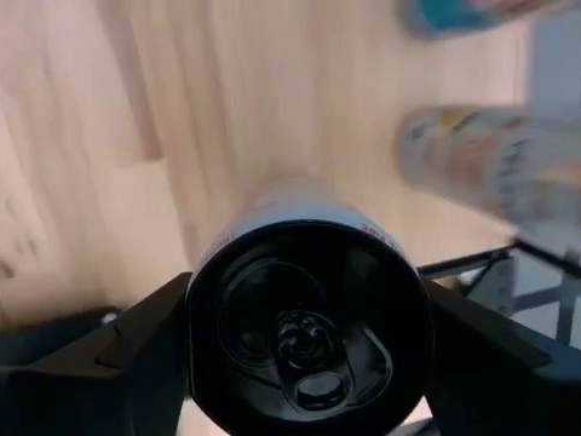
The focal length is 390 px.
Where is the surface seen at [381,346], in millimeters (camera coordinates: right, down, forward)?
(19, 27, 83)

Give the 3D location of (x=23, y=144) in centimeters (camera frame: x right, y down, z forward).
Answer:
(-17.7, -4.8, 24.5)

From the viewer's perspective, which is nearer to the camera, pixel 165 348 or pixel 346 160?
pixel 165 348

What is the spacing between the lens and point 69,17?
232 millimetres

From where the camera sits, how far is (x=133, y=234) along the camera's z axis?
0.922 feet

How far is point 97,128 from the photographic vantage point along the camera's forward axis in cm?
25.4

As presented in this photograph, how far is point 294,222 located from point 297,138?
6.87 inches

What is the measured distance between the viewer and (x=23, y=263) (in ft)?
0.88

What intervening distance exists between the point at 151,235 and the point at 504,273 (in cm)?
29.2

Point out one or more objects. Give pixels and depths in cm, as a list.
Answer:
- can [308,326]: 8.2 cm

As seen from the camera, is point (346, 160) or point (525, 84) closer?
point (346, 160)

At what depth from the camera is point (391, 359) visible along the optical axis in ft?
0.27

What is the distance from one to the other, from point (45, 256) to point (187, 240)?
101mm

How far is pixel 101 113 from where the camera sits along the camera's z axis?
0.25 m

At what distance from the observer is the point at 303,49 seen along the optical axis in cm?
23.1

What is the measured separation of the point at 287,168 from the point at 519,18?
0.14 meters

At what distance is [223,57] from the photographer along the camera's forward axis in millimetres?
222

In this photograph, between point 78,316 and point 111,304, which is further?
point 111,304
